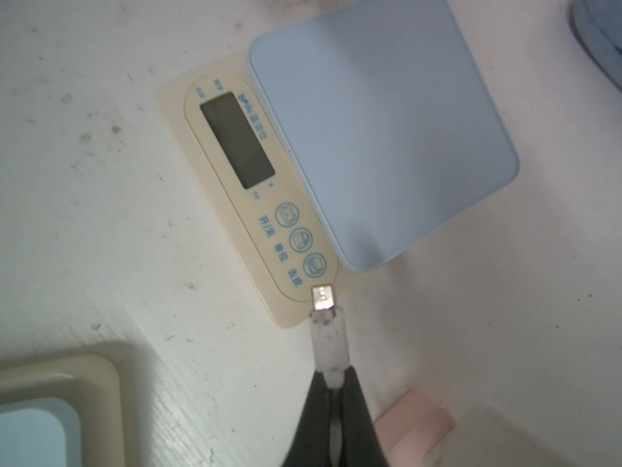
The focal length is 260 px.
> i need the depth for the spot at pixel (584, 315)
Report lengths in centimetres. Digits only.
18.8
> i need the depth for the spot at pixel (142, 230)
Report lengths in centimetres. Digits only.
15.1
> i need the depth for the spot at pixel (474, 445)
Report lengths in centimetres. Digits only.
12.3
> i need the depth for the spot at pixel (426, 21)
Report lengths in centimetres. Digits only.
14.5
> i need the depth for the spot at pixel (88, 72)
Report lengths in centimetres. Digits only.
15.3
